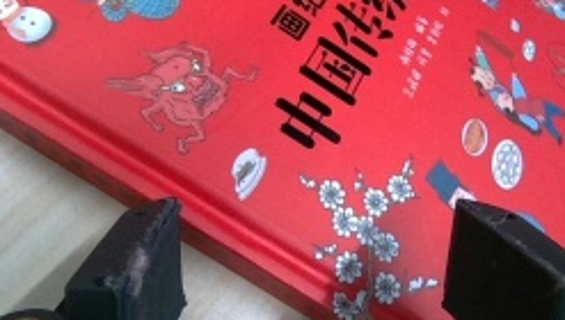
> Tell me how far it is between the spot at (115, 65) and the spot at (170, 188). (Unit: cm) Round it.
3
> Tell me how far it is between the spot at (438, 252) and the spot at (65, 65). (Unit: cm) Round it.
10
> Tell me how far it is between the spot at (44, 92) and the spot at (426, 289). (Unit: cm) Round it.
10
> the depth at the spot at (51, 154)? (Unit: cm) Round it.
11
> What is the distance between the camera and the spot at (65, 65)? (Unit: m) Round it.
0.11
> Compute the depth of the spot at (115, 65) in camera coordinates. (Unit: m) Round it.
0.11
